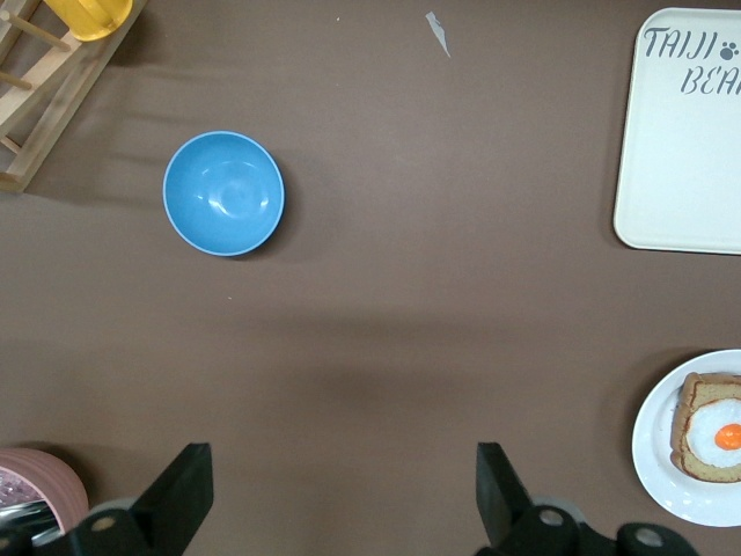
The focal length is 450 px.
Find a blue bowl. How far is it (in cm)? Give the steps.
Position in the image: (222, 190)
Opposite edges: (224, 131), (224, 255)
Span in pixels = 255 − 131 = 124 px
Actual span ≈ 13.6 cm
Distance = focal length × actual span ÷ span in pixels = 450 × 13.6 ÷ 124 = 49.4 cm
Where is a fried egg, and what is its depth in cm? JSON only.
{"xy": [713, 433], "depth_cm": 52.2}
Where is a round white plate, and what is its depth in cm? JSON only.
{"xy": [696, 500], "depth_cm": 54.5}
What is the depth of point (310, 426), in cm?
57.1
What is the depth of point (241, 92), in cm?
52.2
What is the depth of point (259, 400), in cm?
56.9
